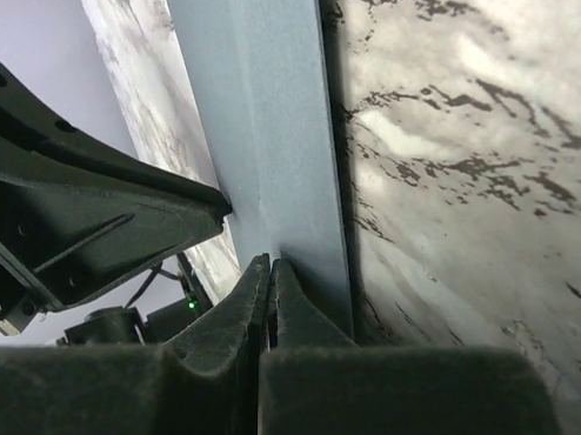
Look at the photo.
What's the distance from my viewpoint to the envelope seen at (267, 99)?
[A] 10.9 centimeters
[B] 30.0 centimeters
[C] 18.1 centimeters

[A] 10.9 centimeters

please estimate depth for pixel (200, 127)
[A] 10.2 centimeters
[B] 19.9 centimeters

[B] 19.9 centimeters

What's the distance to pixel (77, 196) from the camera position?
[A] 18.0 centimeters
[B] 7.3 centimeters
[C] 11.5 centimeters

[A] 18.0 centimeters

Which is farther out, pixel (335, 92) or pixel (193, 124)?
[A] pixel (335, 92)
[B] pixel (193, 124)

[B] pixel (193, 124)

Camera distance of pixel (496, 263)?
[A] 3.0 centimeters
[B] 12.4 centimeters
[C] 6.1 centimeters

[C] 6.1 centimeters

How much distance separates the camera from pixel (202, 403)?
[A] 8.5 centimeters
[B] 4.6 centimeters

[B] 4.6 centimeters

